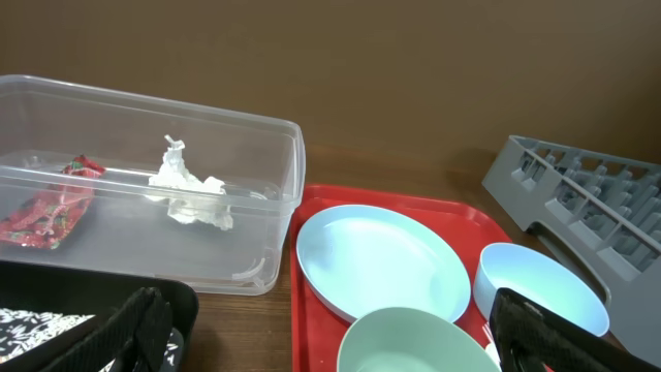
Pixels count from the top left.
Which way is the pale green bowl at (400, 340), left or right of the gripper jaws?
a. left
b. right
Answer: b
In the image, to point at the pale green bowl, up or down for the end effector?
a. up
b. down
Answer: b
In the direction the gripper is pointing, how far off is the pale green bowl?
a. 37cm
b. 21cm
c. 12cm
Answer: c
